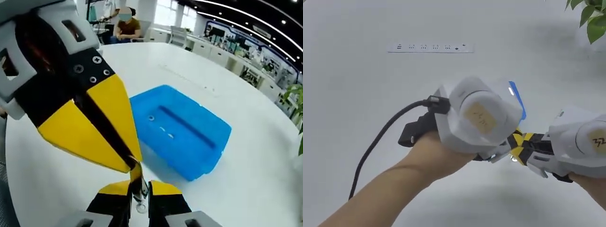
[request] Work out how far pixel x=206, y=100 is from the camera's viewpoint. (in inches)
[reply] 14.9
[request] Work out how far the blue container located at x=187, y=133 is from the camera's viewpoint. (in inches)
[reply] 10.0
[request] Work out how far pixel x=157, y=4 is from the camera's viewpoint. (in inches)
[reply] 130.5
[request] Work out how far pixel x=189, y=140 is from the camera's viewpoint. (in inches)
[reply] 9.5
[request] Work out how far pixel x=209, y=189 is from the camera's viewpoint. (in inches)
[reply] 6.8
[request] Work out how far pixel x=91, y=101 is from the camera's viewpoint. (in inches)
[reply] 2.3
